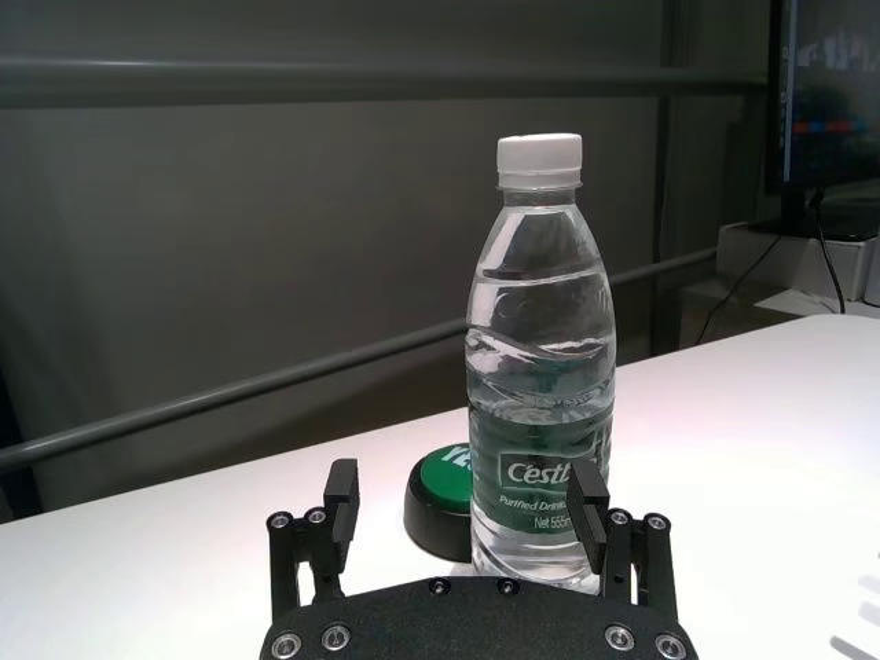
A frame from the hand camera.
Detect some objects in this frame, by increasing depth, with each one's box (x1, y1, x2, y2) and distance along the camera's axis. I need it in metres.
clear plastic water bottle: [466, 133, 616, 591], 0.207 m
green and black button: [404, 444, 472, 562], 0.317 m
black computer monitor: [764, 0, 880, 234], 0.844 m
white box: [716, 223, 877, 300], 0.979 m

